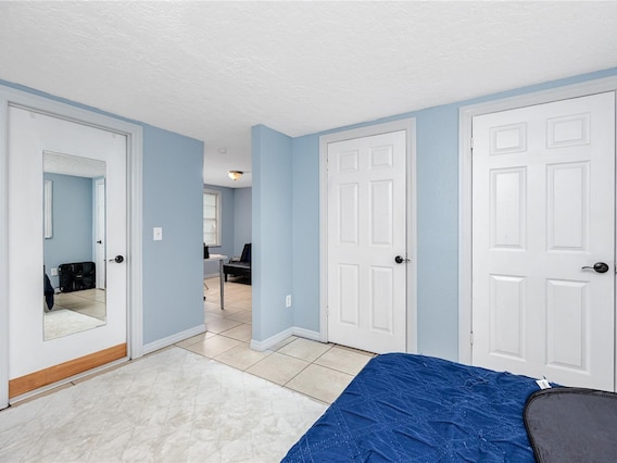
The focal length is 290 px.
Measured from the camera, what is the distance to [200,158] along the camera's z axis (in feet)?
11.5

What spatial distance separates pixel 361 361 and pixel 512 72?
8.60 feet

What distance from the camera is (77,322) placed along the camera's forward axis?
2511 millimetres

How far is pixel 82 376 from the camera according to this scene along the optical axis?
245cm

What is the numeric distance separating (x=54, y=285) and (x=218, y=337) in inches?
63.4

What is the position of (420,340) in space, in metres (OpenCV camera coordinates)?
(1.03, 1.00, 2.60)

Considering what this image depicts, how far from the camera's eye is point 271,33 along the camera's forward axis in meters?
1.58

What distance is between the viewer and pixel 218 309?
14.8 feet

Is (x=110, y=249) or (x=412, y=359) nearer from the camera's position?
(x=412, y=359)

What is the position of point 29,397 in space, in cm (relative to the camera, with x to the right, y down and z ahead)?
(-207, 123, 216)

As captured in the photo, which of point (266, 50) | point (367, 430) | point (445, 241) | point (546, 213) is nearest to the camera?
point (367, 430)

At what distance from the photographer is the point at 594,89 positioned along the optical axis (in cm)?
194

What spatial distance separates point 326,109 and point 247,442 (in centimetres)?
258

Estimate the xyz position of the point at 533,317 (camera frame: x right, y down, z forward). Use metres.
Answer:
(1.72, 0.66, 2.15)

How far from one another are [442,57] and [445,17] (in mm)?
366

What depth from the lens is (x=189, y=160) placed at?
336 cm

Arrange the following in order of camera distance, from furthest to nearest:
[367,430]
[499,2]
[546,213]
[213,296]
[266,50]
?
[213,296] > [546,213] > [266,50] > [499,2] > [367,430]

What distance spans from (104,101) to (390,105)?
2.44 meters

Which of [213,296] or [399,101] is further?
[213,296]

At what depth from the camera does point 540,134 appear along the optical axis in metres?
2.11

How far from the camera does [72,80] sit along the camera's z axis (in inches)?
82.2

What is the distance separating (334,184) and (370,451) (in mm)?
2506

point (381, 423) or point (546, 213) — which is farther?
point (546, 213)
